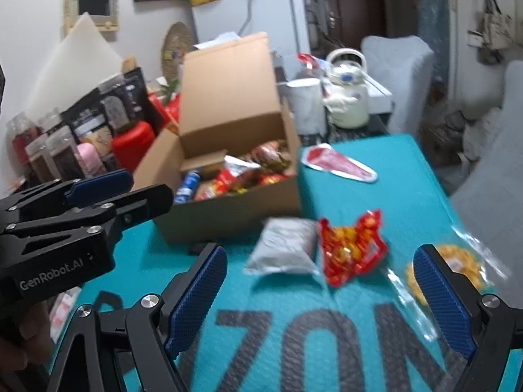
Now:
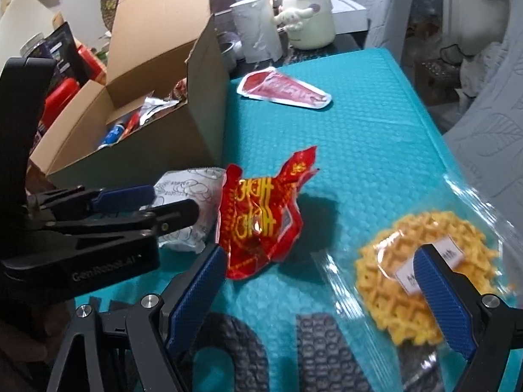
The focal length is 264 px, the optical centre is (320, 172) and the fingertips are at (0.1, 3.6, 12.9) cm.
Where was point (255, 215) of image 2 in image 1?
[348, 248]
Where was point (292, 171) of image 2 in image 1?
[366, 224]
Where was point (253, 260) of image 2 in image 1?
[345, 274]
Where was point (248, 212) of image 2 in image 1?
[343, 247]
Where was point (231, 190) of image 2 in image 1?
[327, 234]
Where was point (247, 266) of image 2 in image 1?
[341, 277]
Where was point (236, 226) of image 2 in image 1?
[335, 255]
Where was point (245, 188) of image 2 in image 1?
[339, 232]
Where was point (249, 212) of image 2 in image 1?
[344, 247]
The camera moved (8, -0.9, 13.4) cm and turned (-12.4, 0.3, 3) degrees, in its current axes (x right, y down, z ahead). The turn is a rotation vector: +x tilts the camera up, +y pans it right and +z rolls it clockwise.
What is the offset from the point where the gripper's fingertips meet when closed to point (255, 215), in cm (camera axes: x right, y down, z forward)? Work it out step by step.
In image 1: (348, 248)
Lens distortion: small
Corrected for the turn = (348, 248) rotated by (12.4, -0.3, -3) degrees = (348, 187)
Disparity in x = 348 − 255 = 93 px
Pixels from centre = 348 − 320 = 28 px
Depth = (focal length × move right − pixels from centre × move ahead) / disparity = (264 × 8 − 28 × 13.4) / 93 = (2112 − 375.2) / 93 = 1736.8 / 93 = 18.7 cm
Right of the camera ≈ -4.8 cm
Down from the camera ≈ 3.1 cm
Offset = (right, down, depth) − fingertips = (-4.8, 3.1, 18.7) − (0.1, 3.6, 12.9) = (-4.9, -0.5, 5.8) cm
If I closed now, would that point be between the fingertips? no
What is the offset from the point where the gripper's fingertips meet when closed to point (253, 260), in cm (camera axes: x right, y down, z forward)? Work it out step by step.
In image 1: (345, 274)
Lens distortion: too large to triangulate
Depth by eye ≈ 17.4 cm
Right of the camera ≈ -4.7 cm
Down from the camera ≈ 6.2 cm
Offset = (right, down, depth) − fingertips = (-4.7, 6.2, 17.4) − (0.1, 3.6, 12.9) = (-4.8, 2.6, 4.5) cm
If I closed now, would that point be between the fingertips? no
